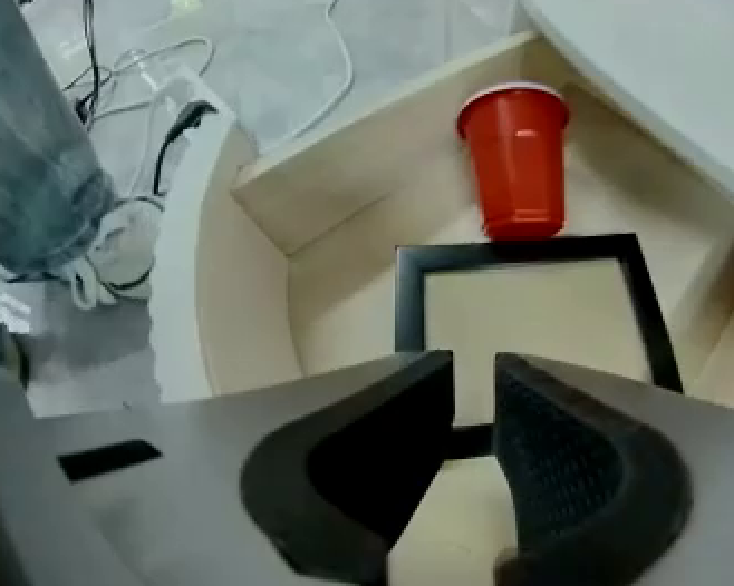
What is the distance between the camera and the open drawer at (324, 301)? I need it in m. 0.214 m from the camera.
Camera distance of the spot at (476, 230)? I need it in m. 0.210 m from the camera.
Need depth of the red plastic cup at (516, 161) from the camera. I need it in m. Estimated at 0.162 m.
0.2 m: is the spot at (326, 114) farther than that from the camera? yep
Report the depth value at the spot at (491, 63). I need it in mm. It's 166 mm away.
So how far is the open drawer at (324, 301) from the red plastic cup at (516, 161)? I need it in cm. Somewhere around 14.0 cm.
